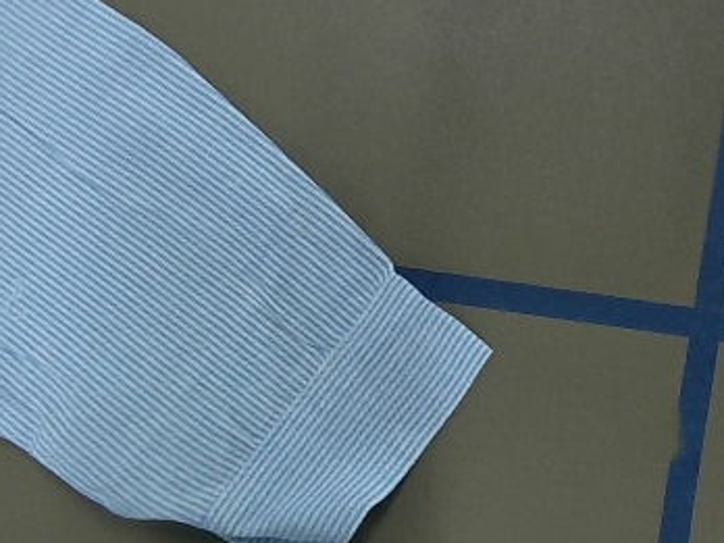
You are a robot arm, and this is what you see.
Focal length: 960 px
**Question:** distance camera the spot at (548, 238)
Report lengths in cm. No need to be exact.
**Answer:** The spot at (548, 238) sits about 32 centimetres away.

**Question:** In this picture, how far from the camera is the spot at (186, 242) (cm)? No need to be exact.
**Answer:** Estimated at 33 centimetres.

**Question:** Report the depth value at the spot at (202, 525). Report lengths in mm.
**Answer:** Depth: 314 millimetres.

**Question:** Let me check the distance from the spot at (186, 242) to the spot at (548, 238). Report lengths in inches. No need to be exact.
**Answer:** roughly 5 inches

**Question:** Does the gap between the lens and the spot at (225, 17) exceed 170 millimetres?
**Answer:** Yes.

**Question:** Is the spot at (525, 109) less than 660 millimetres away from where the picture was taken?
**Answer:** Yes.

